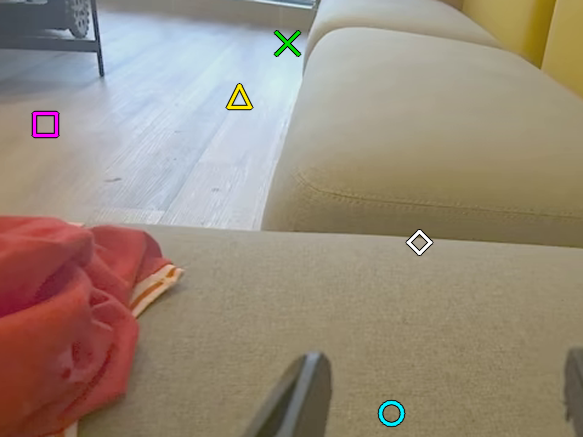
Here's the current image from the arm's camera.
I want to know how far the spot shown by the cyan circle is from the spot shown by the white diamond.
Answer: ~0.21 m
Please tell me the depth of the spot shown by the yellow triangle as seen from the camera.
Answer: ~2.30 m
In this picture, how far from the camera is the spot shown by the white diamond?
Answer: ~0.45 m
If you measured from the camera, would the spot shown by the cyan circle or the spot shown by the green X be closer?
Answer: the spot shown by the cyan circle
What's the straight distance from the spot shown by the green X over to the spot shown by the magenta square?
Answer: ~1.74 m
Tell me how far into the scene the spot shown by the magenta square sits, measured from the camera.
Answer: ~1.86 m
